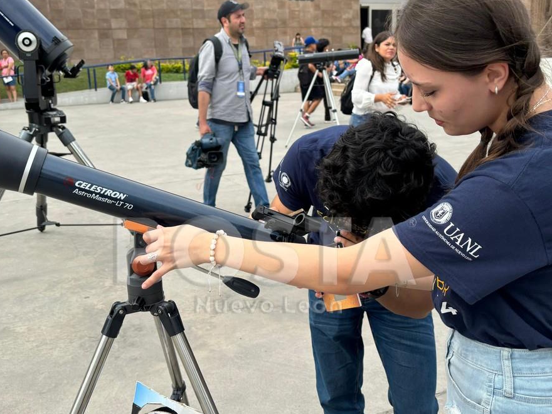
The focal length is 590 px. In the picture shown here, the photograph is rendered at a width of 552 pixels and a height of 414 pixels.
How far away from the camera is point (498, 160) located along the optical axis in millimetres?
987

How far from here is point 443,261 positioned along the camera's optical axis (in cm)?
100

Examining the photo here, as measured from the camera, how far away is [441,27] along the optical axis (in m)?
1.02

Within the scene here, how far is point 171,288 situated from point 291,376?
4.45ft

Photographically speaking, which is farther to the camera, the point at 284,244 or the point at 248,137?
the point at 248,137

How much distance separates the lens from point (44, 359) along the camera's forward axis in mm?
3081

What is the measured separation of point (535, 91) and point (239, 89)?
13.2ft

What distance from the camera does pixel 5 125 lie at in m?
11.7

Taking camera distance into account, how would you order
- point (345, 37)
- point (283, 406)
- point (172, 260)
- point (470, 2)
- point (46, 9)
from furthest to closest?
point (345, 37) > point (46, 9) > point (283, 406) > point (172, 260) > point (470, 2)

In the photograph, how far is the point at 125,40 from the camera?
78.5ft

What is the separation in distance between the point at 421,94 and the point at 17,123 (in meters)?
12.3

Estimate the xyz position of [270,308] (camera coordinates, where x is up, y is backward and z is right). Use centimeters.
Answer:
(-63, -371, -3)

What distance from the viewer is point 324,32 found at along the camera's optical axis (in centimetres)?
2672

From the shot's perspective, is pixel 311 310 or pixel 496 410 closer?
pixel 496 410

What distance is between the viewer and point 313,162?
6.00ft

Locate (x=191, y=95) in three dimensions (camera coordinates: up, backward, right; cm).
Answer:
(97, -508, -73)

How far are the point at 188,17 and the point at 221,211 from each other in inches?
969

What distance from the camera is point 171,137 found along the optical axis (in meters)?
9.92

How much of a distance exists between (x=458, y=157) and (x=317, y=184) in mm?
6411

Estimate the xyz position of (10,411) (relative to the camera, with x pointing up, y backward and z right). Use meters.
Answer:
(-0.92, -2.65, -1.20)

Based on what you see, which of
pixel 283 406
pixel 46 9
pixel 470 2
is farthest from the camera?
pixel 46 9

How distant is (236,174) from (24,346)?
4091mm

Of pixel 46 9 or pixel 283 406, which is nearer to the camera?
pixel 283 406
